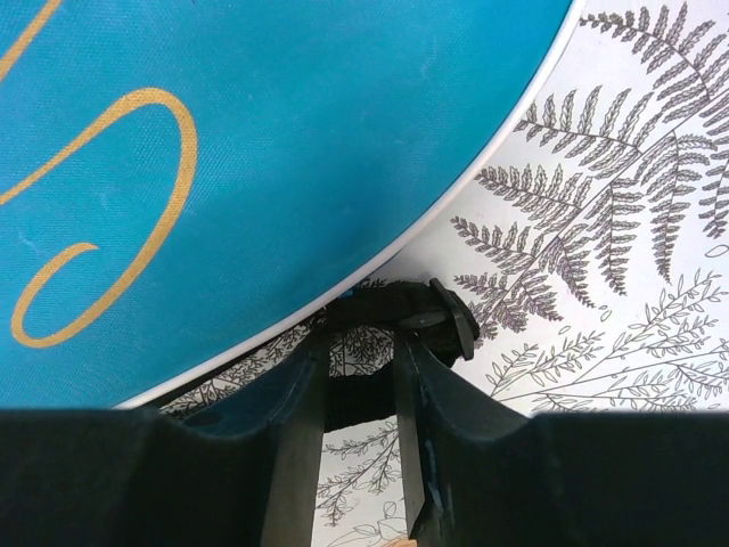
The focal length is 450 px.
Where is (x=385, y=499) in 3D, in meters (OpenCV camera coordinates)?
(0.009, 0.097, 0.194)

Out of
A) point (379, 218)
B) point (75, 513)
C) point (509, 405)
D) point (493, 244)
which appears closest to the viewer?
point (75, 513)

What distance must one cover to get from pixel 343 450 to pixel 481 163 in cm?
12.3

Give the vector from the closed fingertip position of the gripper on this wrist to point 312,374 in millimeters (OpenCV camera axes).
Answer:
(-10, 3, -48)

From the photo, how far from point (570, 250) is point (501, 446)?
129mm

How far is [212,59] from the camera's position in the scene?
0.097 metres

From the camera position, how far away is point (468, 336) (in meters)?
0.151

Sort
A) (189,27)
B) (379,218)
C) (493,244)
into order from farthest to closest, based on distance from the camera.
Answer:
(493,244)
(379,218)
(189,27)

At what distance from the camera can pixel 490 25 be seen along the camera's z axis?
0.341ft

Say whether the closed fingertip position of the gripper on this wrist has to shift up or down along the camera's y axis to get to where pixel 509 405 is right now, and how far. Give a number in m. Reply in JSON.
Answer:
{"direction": "down", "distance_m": 0.032}

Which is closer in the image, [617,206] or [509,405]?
[617,206]

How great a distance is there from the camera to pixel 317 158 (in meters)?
0.106

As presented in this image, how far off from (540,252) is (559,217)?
0.043 ft

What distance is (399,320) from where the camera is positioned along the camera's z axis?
0.465 ft

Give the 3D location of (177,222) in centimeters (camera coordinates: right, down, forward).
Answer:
(-4.5, -1.3, 10.7)

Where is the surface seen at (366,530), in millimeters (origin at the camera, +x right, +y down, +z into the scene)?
(1, 114, 201)

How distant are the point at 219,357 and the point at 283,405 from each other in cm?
4.9

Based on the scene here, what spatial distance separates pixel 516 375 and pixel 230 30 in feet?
0.492

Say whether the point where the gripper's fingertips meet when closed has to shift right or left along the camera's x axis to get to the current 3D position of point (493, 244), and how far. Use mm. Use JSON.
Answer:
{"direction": "right", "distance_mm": 44}

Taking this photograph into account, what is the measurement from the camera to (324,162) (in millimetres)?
107

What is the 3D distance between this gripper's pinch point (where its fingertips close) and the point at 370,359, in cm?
1.5

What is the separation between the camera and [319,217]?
112 mm

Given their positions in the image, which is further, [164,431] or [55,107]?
[55,107]

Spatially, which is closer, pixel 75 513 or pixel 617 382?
pixel 75 513

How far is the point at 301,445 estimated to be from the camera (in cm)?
8.5

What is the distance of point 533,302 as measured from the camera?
0.161 m

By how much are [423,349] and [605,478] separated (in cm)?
8.8
